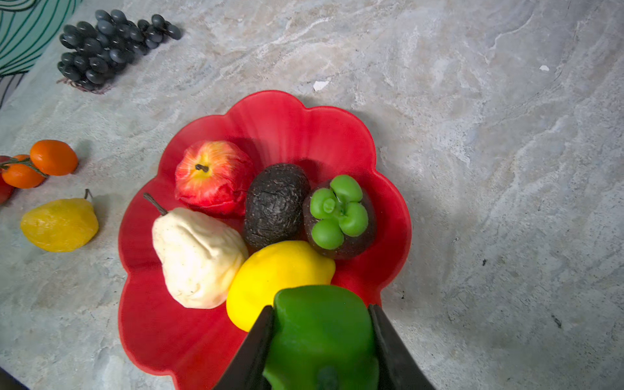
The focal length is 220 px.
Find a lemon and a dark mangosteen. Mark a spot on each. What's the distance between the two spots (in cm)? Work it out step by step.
Lemon: at (277, 270), depth ≈ 15.8 cm
Dark mangosteen: at (339, 215), depth ≈ 15.2 cm
Offset in the image plane ≈ 5.9 cm
Depth offset = 15.8 - 15.2 = 0.6 cm
Distance = √(offset in the image plane² + depth offset²) = √(5.9² + 0.6²) = 5.9 cm
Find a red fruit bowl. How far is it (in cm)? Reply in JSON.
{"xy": [280, 108], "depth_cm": 22.3}
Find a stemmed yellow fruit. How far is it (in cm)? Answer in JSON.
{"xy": [60, 224], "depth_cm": 23.0}
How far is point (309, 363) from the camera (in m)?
0.068
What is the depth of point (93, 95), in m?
0.350
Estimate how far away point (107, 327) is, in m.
0.231
